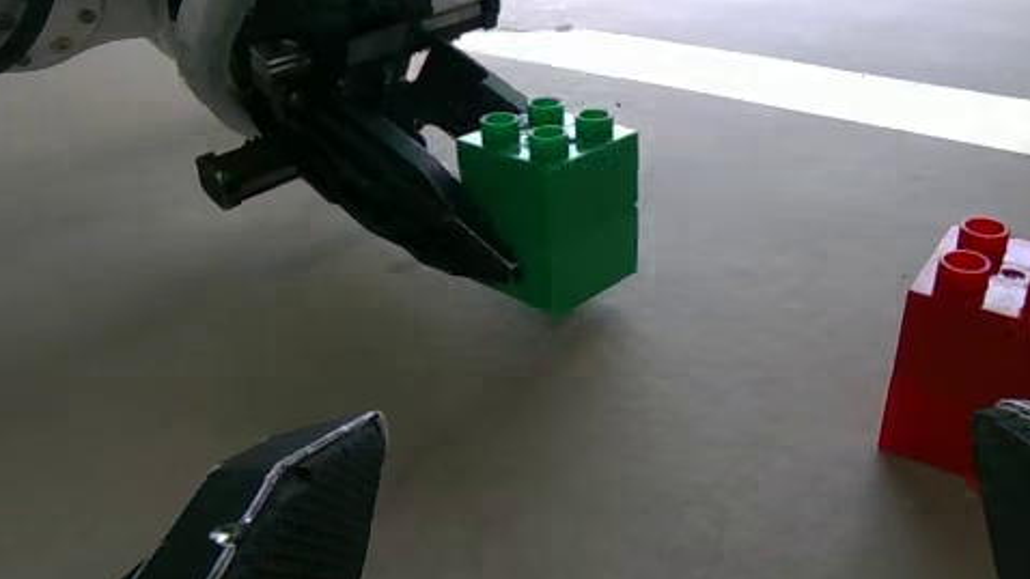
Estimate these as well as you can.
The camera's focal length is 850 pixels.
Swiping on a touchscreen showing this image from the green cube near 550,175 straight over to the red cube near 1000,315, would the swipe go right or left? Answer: right
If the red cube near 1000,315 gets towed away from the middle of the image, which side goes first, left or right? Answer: right
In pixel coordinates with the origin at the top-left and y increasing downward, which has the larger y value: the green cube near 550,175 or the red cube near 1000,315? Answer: the red cube
